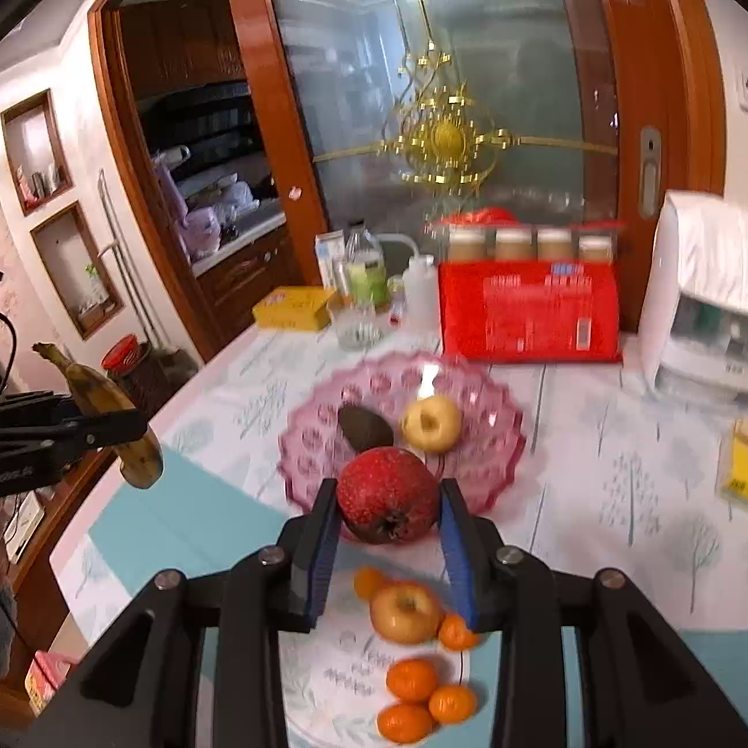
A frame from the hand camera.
[INFO] distance the large apple at [385, 492] to the yellow carton at [293, 307] (millimetres): 661
[INFO] the large apple at [385, 492] width estimate (millimetres): 32
[INFO] the red packet at [535, 310] depth estimate (millimetres): 460
